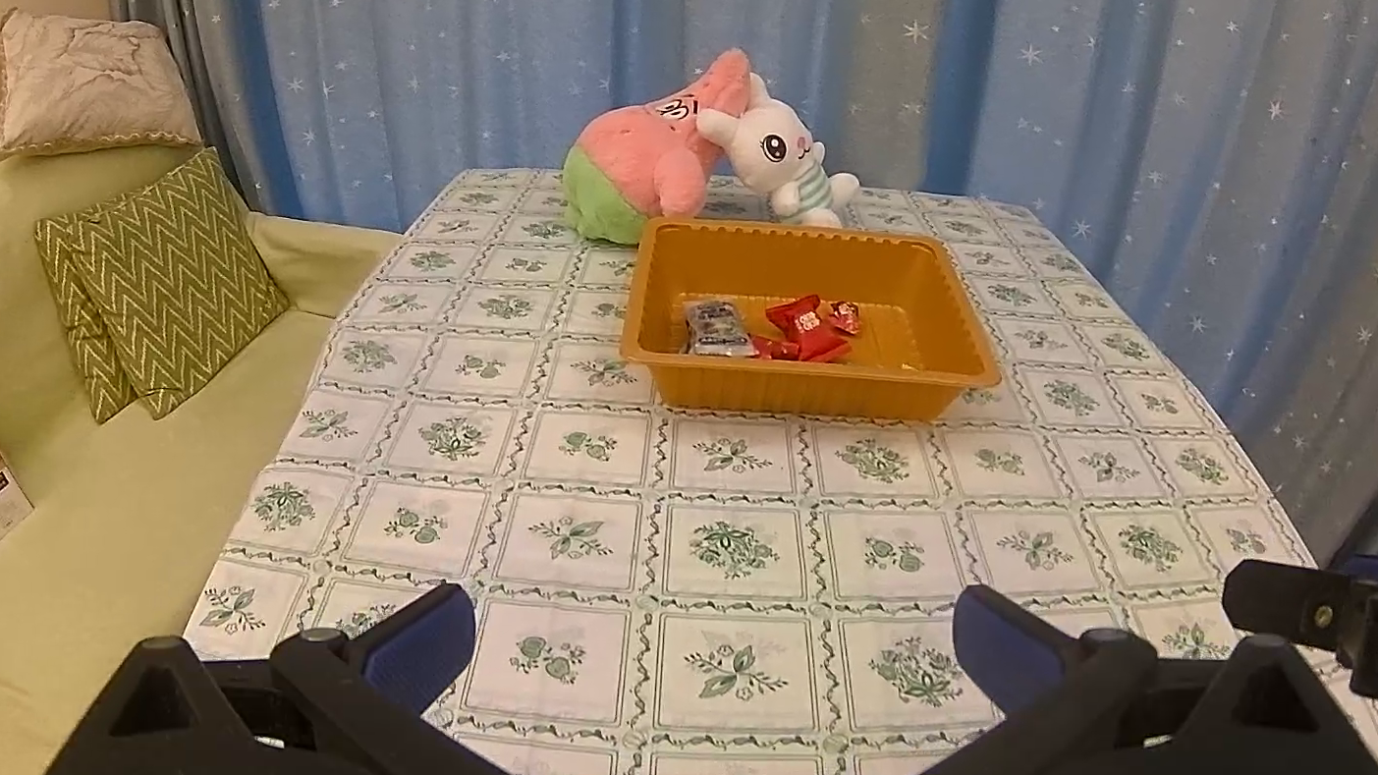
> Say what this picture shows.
A table with a green and white patterned cloth holds an orange plastic tray of small wrapped packets, with two plush toys behind it.
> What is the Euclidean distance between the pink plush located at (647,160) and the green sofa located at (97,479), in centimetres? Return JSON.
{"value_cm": 95.7}
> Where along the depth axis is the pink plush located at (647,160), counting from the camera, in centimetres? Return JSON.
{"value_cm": 67.7}
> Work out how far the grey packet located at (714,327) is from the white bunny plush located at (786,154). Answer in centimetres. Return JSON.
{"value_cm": 27.5}
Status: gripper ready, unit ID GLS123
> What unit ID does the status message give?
The unit ID is GLS123.
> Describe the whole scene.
A table covered with a leafy patterned cloth stands in front of blue curtains dotted with stars. On it are an orange tray with red and grey packets, a pink and green plush and a white bunny plush. A pale green sofa with cushions is on the left, and dark gripper parts show along the bottom edge.
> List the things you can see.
Table, tablecloth, orange tray, packets, two plush toys, sofa, cushions, curtains, grippers
